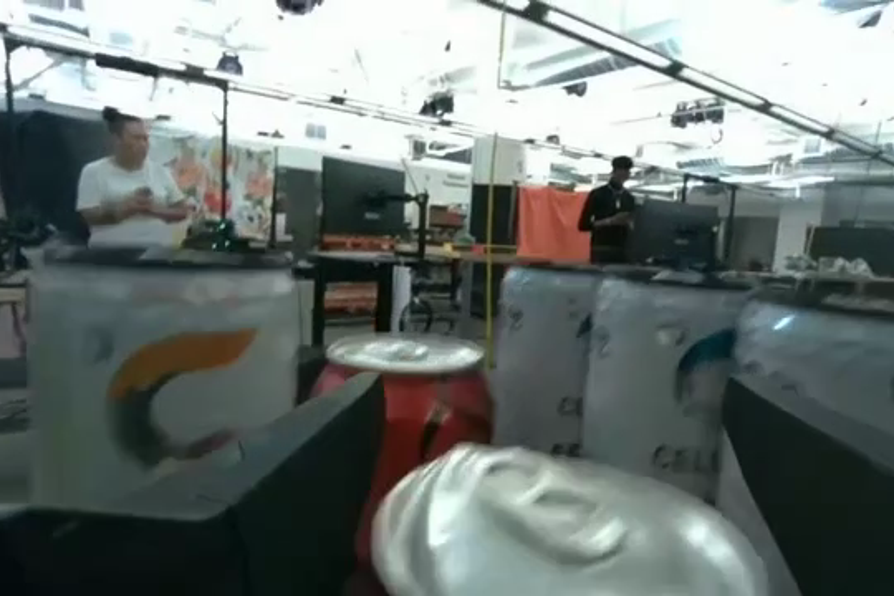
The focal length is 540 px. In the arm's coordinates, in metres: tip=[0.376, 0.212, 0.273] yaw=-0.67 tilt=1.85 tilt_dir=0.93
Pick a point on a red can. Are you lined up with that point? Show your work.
Red can: at (439, 399)
Spot straight below the gripper: (546, 493)
Offset right in the image ≈ -0.030 m
Offset up in the image ≈ 0.058 m
Image right, in the arm's axes = (cos(yaw), sin(yaw)) = (cos(-0.67), sin(-0.67)) = (0.784, -0.621)
Image up, in the arm's axes = (-sin(yaw), cos(yaw)) = (0.621, 0.784)
Move = offset right * image right + offset up * image up = -0.030 * (0.784, -0.621) + 0.058 * (0.621, 0.784) = (0.012, 0.064) m
New position = tip + move = (0.376, 0.212) + (0.012, 0.064) = (0.388, 0.276) m
Distance to move = sqrt(0.012^2 + 0.064^2) = 0.065 m
Lined up (within 0.02 m)? 0.065 >= 0.02, so no
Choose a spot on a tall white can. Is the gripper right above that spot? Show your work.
Tall white can: at (548, 292)
Spot straight below the gripper: (546, 493)
Offset right in the image ≈ 0.004 m
Offset up in the image ≈ 0.094 m
Image right, in the arm's axes = (cos(yaw), sin(yaw)) = (cos(-0.67), sin(-0.67)) = (0.784, -0.621)
Image up, in the arm's axes = (-sin(yaw), cos(yaw)) = (0.621, 0.784)
Move = offset right * image right + offset up * image up = 0.004 * (0.784, -0.621) + 0.094 * (0.621, 0.784) = (0.062, 0.071) m
New position = tip + move = (0.376, 0.212) + (0.062, 0.071) = (0.438, 0.283) m
Distance to move = sqrt(0.062^2 + 0.071^2) = 0.094 m
Lined up (within 0.02 m)? 0.094 >= 0.02, so no
